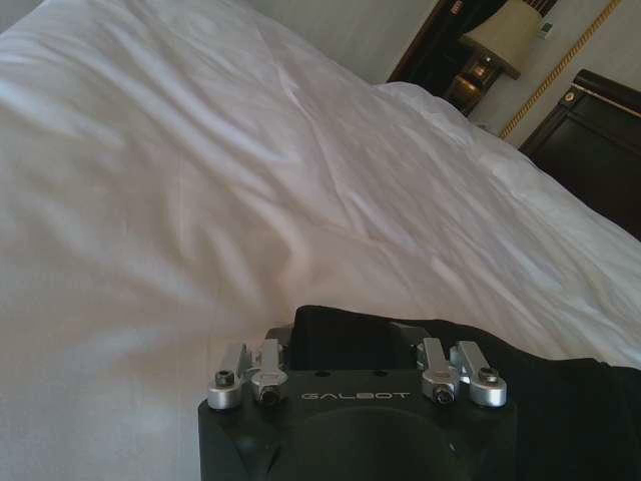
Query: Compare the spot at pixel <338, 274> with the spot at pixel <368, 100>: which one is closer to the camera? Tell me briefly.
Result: The spot at pixel <338, 274> is nearer.
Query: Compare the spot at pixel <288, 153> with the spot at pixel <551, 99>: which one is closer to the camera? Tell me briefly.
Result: The spot at pixel <288, 153> is nearer.
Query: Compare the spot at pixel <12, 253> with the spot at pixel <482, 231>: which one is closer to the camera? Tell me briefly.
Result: The spot at pixel <12, 253> is nearer.
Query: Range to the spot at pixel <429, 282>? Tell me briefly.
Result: Close to 33.7 cm.
